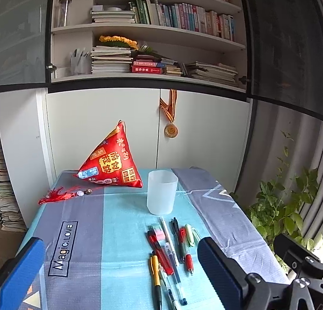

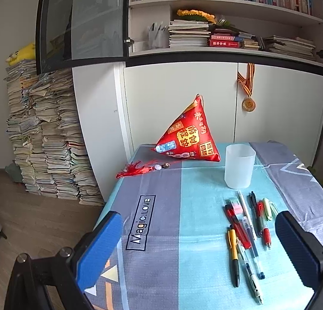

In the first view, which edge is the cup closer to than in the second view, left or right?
left
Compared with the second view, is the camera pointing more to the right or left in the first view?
right
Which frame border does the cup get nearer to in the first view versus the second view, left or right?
left
